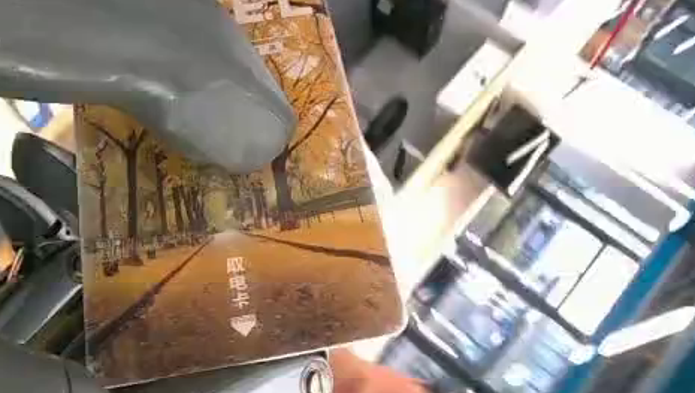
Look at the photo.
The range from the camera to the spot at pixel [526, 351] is 4.87 m.
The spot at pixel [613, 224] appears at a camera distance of 5.15 m.
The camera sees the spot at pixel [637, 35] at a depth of 5.32 m.
